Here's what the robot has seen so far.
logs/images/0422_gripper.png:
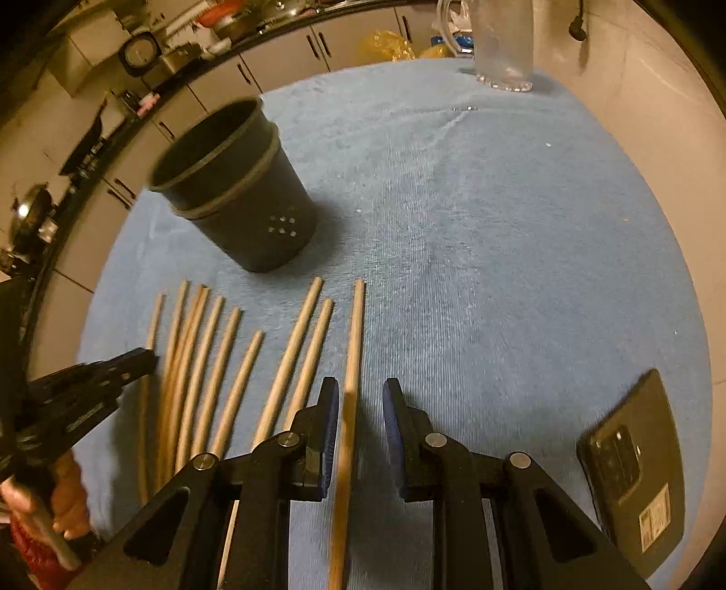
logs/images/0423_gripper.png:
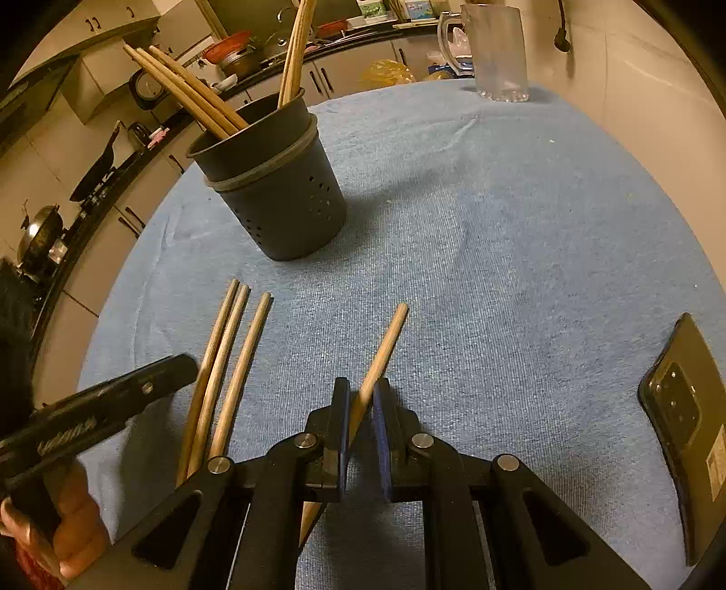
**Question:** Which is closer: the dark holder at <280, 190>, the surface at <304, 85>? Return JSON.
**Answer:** {"value": "dark holder at <280, 190>"}

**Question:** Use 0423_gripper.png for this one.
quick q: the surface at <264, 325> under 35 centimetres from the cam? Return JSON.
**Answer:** {"value": true}

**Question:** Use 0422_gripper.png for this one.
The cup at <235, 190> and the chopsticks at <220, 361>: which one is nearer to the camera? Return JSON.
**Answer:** {"value": "cup"}

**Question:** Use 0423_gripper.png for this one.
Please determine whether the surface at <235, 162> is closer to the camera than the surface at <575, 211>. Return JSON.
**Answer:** {"value": true}

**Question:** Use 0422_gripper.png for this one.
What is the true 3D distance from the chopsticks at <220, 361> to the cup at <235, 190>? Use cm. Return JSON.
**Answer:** {"value_cm": 11.3}

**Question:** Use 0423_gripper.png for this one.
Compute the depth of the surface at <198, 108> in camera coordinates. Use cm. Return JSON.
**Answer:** {"value_cm": 12.6}

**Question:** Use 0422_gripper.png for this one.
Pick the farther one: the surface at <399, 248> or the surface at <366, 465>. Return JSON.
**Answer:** {"value": "surface at <399, 248>"}

